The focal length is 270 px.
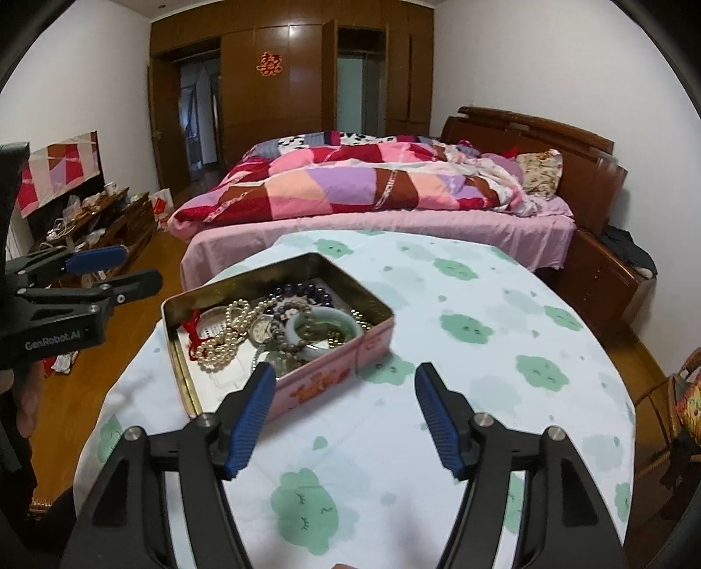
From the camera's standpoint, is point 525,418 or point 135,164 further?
point 135,164

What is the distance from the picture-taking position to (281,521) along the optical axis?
0.136 m

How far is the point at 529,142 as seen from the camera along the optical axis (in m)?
1.347

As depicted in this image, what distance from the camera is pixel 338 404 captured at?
0.720 feet

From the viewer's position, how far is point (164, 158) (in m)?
2.509

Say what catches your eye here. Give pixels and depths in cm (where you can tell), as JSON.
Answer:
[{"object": "patchwork quilt", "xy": [351, 184], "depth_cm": 91.5}, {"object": "bed", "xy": [394, 228]}, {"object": "wooden wardrobe wall", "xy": [298, 70], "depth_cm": 225.6}]

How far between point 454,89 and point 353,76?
158.2 centimetres

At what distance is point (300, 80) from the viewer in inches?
92.47

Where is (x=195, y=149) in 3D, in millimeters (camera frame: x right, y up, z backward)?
(-2544, 2581, -3605)

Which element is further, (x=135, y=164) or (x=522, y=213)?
(x=135, y=164)

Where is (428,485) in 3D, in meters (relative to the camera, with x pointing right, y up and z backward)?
(0.065, -0.141, -0.159)

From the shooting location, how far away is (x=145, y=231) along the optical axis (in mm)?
1753

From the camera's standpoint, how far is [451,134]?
222.6 cm

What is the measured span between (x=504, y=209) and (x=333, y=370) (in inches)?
49.28

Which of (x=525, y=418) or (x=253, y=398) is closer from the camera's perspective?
(x=253, y=398)

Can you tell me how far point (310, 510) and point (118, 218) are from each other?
2145 mm

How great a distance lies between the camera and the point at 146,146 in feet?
6.877

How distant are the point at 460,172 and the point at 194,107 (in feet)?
15.098
